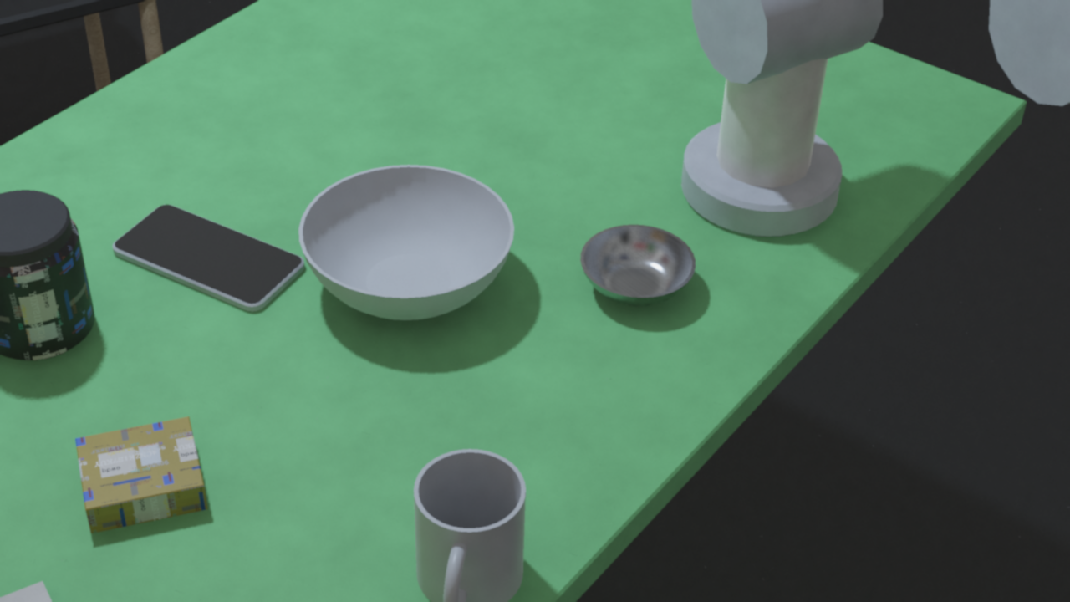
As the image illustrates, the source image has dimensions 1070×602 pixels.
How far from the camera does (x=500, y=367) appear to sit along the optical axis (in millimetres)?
1296

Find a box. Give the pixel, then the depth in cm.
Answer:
(140, 474), 116.3 cm

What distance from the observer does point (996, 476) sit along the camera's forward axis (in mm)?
2419

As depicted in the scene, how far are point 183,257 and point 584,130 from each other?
40.6cm

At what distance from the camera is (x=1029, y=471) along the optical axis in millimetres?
2428

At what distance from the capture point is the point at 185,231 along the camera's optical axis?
1.404m

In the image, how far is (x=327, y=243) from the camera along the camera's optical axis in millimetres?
1366

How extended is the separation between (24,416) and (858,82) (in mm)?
867

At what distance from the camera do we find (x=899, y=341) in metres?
2.642

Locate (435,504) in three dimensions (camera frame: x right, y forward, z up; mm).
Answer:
(-69, 1126, -141)

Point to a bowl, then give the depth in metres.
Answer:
(637, 264), 1.392 metres

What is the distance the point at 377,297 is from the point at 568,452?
19.4 cm

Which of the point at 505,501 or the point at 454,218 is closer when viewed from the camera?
the point at 505,501

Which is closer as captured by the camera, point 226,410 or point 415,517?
point 415,517

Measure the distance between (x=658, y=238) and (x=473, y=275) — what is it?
16.3 centimetres

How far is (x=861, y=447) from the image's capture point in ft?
8.060

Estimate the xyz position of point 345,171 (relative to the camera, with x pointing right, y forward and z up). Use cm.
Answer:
(-17.4, 148.9, 11.8)

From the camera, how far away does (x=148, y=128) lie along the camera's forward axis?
1.533 meters

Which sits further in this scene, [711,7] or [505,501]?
[711,7]
